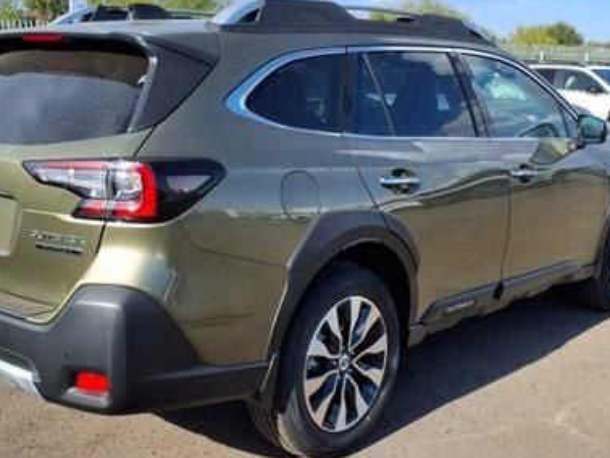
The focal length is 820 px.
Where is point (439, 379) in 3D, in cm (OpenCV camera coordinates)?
(70, 79, 437)

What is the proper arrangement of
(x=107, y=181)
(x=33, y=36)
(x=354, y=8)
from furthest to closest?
(x=354, y=8), (x=33, y=36), (x=107, y=181)

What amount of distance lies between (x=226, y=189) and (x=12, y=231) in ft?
2.63

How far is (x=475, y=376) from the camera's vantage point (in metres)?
4.44

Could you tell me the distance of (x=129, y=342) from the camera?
2.67m

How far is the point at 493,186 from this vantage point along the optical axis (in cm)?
412

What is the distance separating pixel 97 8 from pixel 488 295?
22.4 ft

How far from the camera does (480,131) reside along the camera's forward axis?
13.8ft

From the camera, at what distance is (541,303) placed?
19.0 feet

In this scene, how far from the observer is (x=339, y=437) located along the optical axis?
348cm

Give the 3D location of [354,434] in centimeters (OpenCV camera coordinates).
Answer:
(21, 87, 355)

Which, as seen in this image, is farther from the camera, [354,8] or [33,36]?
[354,8]

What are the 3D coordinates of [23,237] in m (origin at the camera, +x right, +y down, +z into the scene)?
(-1.00, 0.03, 2.86)

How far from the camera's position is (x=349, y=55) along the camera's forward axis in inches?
140

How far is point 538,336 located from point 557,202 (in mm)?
904

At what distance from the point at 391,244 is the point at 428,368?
1.28 metres

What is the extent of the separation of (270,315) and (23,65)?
146 cm

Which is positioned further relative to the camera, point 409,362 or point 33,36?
point 409,362

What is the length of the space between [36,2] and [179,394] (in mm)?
36460

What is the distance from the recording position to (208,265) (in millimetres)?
2801

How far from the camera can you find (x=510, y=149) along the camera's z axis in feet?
14.3

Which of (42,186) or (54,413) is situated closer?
(42,186)

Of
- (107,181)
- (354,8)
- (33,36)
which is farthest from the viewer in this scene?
(354,8)
